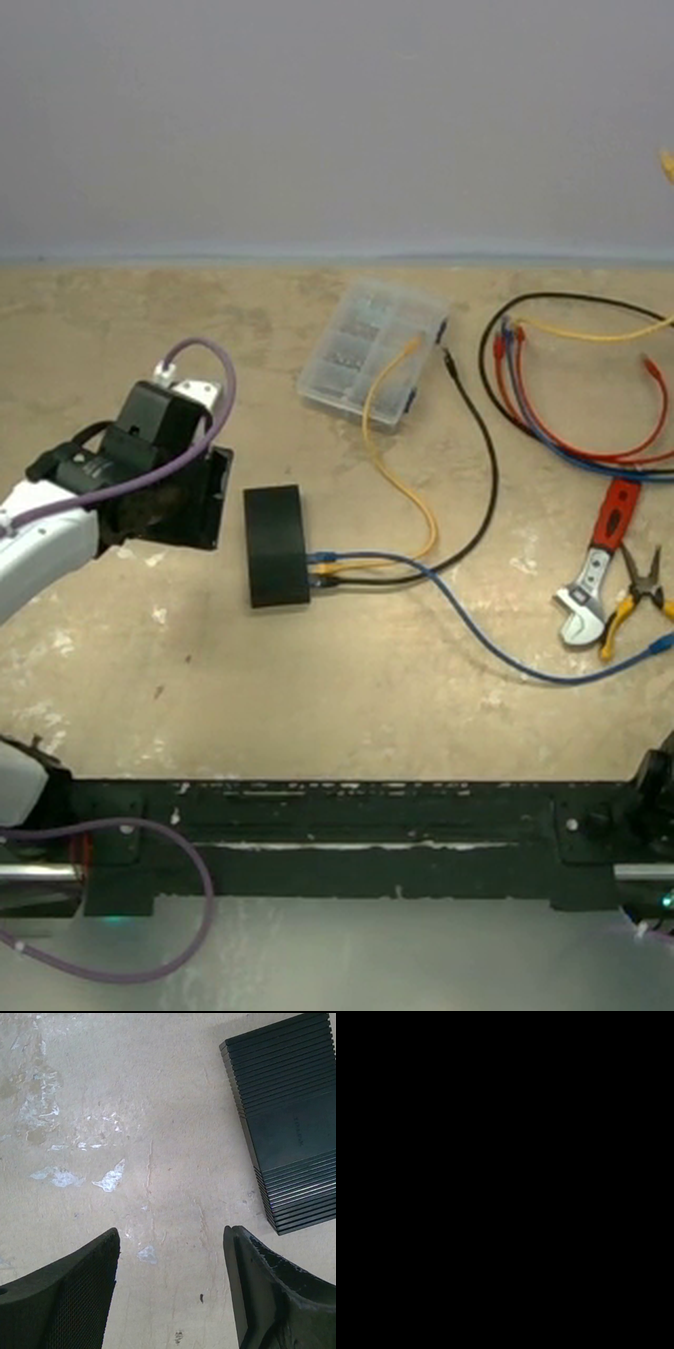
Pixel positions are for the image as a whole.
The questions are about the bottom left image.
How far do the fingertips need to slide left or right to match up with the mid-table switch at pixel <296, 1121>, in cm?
Right by 7.6 cm.
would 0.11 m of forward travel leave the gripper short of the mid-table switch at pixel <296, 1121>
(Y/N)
N.
